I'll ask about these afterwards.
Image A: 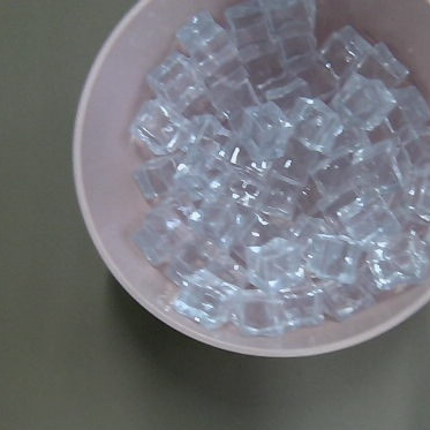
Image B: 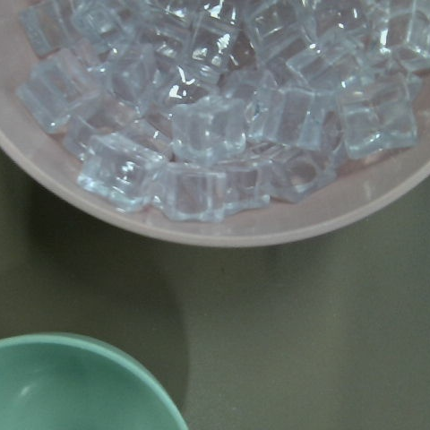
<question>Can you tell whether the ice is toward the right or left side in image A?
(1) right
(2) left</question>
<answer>(1) right</answer>
